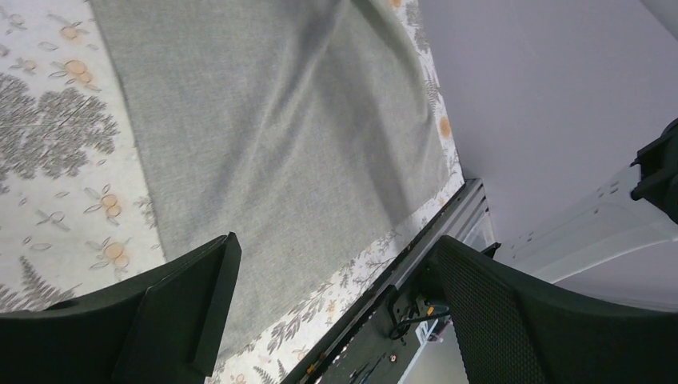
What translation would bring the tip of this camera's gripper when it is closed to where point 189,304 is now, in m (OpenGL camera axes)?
(-0.043, -0.013, 0.048)

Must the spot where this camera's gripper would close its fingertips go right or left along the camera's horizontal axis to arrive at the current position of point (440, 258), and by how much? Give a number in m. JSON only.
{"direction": "right", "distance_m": 0.044}

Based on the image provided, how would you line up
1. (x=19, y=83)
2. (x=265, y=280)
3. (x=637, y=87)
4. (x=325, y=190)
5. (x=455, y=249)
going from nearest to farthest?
(x=455, y=249) < (x=19, y=83) < (x=265, y=280) < (x=325, y=190) < (x=637, y=87)

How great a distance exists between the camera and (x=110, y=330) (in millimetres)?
67

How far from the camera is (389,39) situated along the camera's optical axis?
529mm

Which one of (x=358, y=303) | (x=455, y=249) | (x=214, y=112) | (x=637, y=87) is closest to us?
(x=455, y=249)

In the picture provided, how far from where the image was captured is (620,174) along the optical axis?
0.317 metres

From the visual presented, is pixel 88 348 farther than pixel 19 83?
No

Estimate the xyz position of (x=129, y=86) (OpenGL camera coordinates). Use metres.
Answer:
(-0.164, 0.085, -0.263)

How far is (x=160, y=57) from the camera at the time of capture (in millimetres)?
281

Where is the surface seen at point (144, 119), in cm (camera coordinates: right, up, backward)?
(-15.5, 6.0, -26.9)

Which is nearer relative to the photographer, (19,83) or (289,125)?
(19,83)

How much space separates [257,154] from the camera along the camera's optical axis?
0.342 m

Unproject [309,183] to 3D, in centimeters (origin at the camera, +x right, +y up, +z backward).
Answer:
(-3.6, 1.4, -39.1)

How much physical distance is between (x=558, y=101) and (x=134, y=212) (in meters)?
0.665

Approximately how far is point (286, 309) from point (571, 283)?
2.222 ft

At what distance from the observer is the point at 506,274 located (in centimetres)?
9.6

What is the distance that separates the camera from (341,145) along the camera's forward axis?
1.423 feet

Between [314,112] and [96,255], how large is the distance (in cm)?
25.7

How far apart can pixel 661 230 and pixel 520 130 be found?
16.59 inches

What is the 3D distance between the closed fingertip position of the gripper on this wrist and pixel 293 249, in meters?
0.228

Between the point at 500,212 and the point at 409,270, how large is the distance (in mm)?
356

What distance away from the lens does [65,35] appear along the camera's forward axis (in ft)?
0.775

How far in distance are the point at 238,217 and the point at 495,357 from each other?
0.270m

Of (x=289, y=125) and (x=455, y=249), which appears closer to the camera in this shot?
(x=455, y=249)

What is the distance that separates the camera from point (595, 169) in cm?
61.4

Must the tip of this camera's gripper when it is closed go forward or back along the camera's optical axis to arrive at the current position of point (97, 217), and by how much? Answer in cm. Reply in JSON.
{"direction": "forward", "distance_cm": 9.4}
